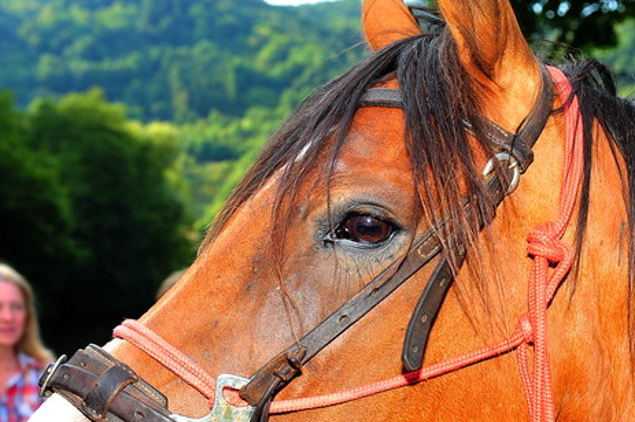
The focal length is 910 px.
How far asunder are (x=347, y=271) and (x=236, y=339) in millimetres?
202

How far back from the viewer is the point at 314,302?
1412mm

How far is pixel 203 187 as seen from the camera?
68.2m

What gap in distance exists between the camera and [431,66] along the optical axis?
60.0 inches

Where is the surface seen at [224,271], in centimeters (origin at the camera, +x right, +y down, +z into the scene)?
(-15, 10, 144)

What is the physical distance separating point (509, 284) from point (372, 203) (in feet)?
0.82

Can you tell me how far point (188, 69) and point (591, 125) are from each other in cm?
6685

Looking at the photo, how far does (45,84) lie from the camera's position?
246 feet

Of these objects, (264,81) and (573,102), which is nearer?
(573,102)

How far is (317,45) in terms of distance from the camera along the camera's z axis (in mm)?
48678

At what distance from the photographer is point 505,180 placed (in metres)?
1.43

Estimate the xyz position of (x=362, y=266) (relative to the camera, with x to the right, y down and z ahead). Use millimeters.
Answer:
(72, 88, 1424)

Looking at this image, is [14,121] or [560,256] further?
[14,121]

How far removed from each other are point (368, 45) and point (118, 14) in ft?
271

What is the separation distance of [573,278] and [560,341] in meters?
0.10

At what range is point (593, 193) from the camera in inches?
57.8

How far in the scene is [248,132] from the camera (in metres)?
51.3

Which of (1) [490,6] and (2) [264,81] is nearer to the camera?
(1) [490,6]

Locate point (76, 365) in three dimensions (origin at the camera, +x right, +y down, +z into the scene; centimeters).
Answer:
(-37, 24, 139)

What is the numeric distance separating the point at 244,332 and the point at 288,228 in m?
0.18

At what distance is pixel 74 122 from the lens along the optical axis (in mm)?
57763

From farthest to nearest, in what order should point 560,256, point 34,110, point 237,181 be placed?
point 34,110 → point 237,181 → point 560,256

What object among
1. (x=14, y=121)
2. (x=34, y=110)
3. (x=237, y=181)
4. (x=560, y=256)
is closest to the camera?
(x=560, y=256)
